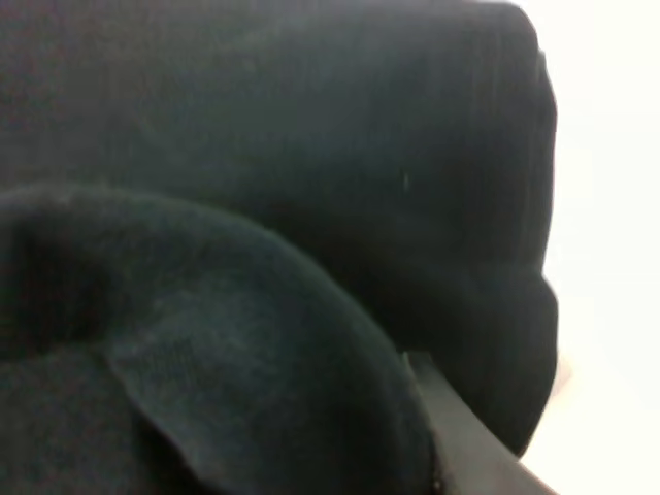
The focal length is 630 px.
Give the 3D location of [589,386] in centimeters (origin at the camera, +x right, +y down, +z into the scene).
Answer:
(9.2, 5.0, 22.3)

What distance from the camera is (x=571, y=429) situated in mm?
219

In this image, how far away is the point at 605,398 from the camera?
0.732 ft

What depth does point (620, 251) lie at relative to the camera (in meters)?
0.234

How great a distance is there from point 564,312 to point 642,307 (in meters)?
0.031

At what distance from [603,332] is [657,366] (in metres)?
0.023

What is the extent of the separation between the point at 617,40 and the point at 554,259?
0.307ft

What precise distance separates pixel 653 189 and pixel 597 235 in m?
0.031

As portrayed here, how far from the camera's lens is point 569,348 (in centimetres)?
22.4

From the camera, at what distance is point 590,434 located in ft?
0.722

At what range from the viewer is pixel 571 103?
0.241m

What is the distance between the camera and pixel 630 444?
222 mm

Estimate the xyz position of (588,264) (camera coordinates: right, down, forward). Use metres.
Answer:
(0.095, 0.008, 0.231)

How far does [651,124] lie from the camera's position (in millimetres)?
246

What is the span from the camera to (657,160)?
0.244 m

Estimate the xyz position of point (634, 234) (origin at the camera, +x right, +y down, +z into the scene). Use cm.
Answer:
(11.4, -0.3, 23.6)

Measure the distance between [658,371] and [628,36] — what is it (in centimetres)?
13.0

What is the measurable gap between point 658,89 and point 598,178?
0.048 metres
